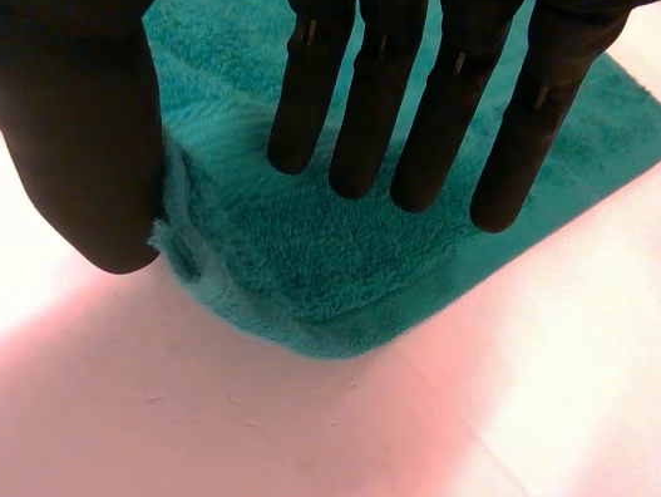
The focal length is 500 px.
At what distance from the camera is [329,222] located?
185 millimetres

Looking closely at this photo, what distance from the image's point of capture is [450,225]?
0.676ft

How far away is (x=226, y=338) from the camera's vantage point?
0.518 feet

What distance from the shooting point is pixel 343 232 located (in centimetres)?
18.5

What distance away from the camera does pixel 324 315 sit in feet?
0.554

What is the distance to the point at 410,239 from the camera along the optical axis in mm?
195

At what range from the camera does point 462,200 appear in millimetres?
215

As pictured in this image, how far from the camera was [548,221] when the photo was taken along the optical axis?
0.753ft

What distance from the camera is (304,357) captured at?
163 mm
